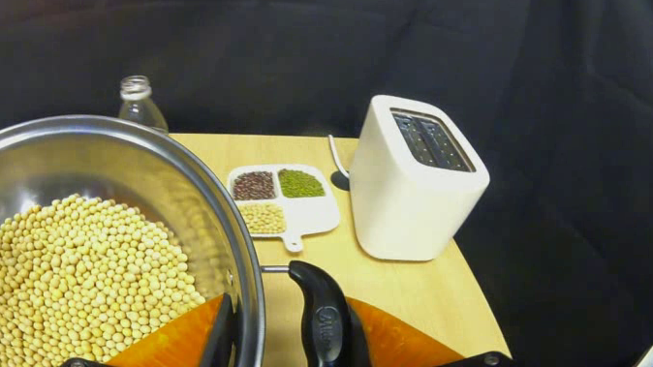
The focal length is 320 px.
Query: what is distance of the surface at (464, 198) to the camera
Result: approximately 0.292 m
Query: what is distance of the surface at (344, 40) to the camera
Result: approximately 0.531 m
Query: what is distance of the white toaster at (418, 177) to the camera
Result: approximately 0.273 m
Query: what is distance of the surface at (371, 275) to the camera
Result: approximately 0.346 m
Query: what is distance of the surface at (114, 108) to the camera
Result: approximately 0.540 m
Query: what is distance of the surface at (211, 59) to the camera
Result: approximately 0.514 m
